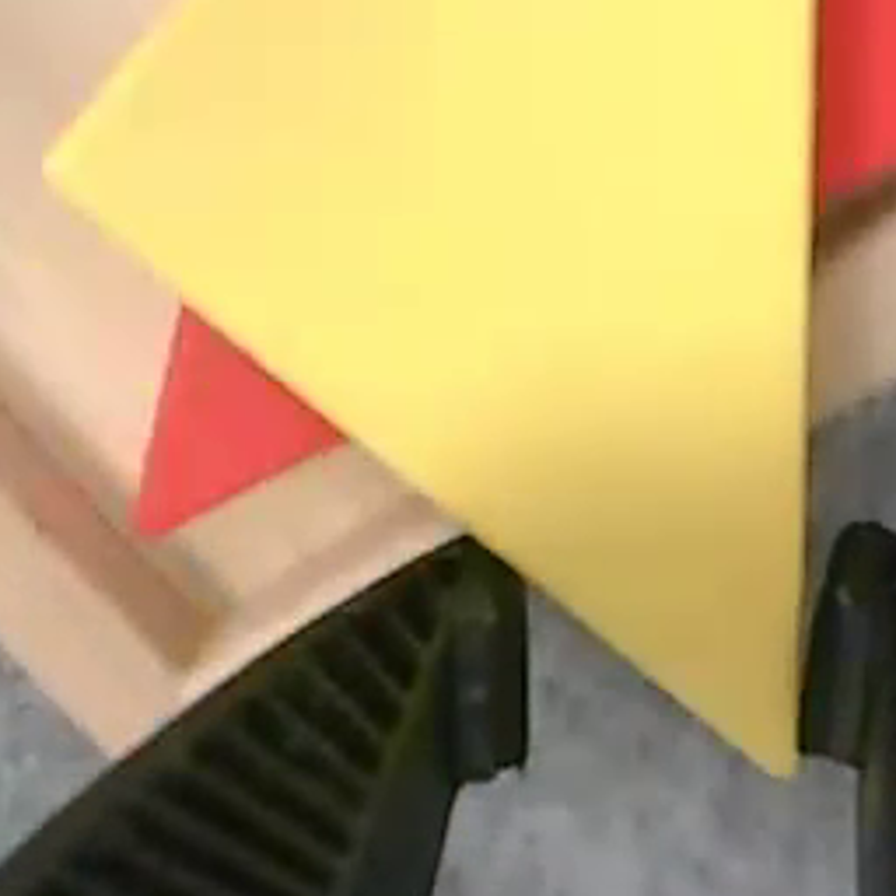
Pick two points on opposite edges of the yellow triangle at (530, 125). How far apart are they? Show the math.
Actual span ≈ 5.2 cm
Edges: (79, 118), (814, 131)
Apparent span = √((814 − 79)² + (131 − 118)²) = 735 px
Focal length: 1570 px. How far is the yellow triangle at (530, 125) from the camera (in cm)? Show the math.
Depth = focal length × actual span ÷ apparent span = 1570 × 5.2 ÷ 735 = 11.1 cm
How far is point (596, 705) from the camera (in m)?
0.139
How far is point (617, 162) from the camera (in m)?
0.111
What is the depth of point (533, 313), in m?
0.115
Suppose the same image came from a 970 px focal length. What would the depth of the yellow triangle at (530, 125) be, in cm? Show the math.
Depth = focal length × actual span ÷ apparent span = 970 × 5.2 ÷ 735 = 6.9 cm
